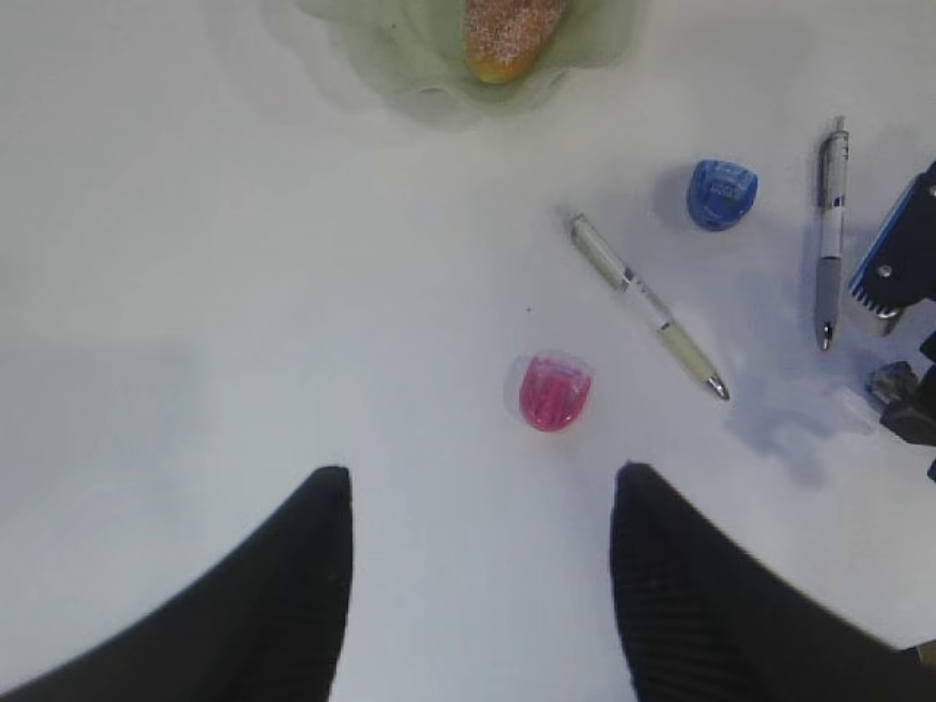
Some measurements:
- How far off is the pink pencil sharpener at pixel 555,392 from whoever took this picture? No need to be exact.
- 41 cm
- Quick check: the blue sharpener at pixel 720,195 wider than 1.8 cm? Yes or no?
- yes
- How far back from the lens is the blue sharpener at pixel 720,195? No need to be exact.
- 43 cm
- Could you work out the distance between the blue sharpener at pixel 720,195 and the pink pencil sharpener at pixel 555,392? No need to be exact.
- 15 cm
